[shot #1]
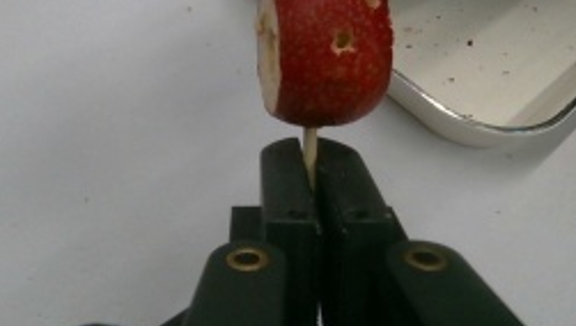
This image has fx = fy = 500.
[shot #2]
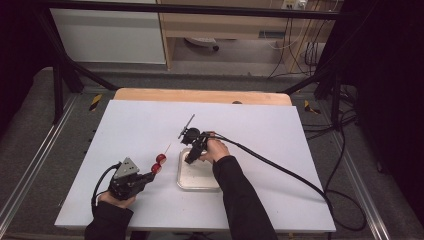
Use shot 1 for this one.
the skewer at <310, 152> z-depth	9 cm
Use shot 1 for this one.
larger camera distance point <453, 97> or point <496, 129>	Point <453, 97>
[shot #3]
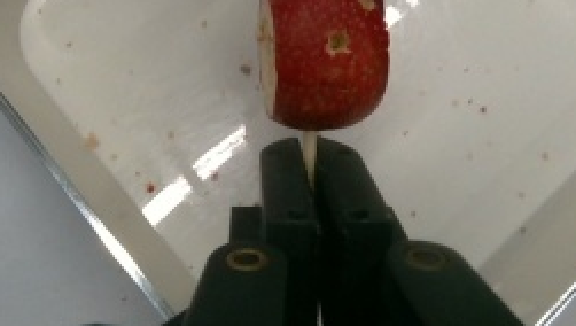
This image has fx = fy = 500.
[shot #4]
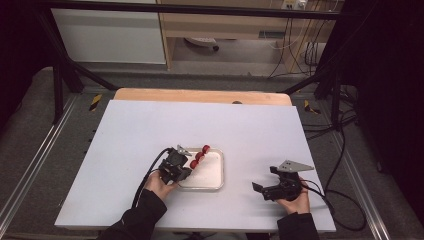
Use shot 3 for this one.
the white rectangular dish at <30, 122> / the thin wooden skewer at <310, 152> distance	6 cm
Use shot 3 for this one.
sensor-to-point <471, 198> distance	13 cm
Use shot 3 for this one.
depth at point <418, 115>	13 cm
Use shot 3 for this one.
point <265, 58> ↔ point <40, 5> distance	8 cm
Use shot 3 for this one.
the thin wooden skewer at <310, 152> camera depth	9 cm
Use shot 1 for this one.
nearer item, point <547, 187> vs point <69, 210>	Point <69, 210>
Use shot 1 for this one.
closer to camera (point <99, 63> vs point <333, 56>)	Point <333, 56>
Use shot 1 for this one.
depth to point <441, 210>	16 cm
